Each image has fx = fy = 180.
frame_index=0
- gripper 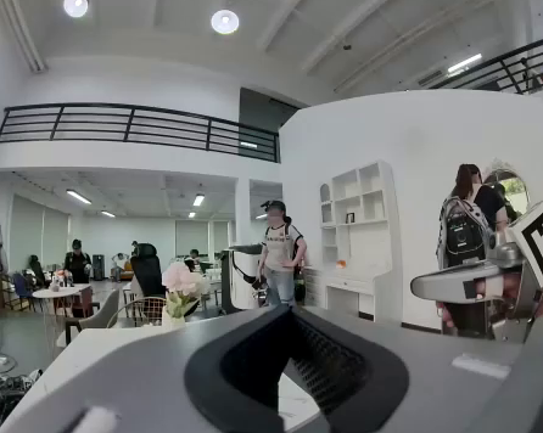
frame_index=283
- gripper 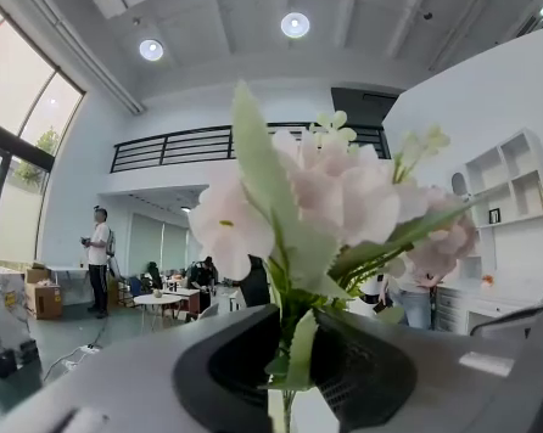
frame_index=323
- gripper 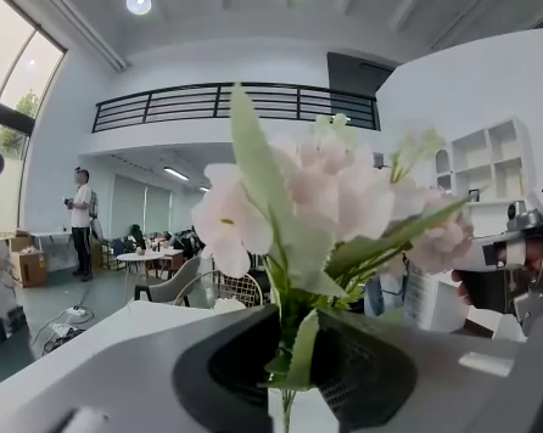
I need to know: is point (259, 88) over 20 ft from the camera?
no
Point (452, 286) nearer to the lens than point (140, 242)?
yes
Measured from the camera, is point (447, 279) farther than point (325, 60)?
no
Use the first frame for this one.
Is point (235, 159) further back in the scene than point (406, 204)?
yes
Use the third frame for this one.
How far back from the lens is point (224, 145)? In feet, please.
10.7 ft
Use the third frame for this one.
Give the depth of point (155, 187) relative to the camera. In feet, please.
19.7 ft
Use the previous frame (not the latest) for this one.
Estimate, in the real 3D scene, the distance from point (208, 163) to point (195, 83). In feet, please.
8.4 ft
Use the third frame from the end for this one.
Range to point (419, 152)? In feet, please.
5.2 ft
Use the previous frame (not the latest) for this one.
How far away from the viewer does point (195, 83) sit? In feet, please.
13.0 ft
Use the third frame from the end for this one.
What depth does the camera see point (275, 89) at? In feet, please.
14.3 ft
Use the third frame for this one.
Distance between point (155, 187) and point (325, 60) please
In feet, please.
21.3 ft
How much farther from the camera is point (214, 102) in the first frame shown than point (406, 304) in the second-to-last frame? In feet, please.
8.8 ft
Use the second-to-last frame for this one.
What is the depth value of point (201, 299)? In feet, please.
11.1 ft
